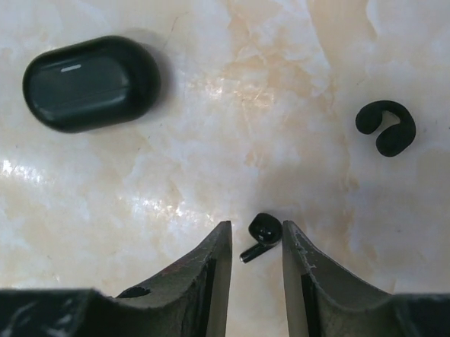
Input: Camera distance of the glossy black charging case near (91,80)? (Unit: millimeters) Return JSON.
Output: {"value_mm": 148}
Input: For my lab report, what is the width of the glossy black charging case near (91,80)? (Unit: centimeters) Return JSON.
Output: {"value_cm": 3.8}
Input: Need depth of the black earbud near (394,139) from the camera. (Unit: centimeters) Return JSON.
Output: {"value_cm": 14.8}
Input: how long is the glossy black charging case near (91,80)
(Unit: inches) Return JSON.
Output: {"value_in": 2.5}
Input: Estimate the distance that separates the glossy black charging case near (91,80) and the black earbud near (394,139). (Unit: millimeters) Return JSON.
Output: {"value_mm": 140}
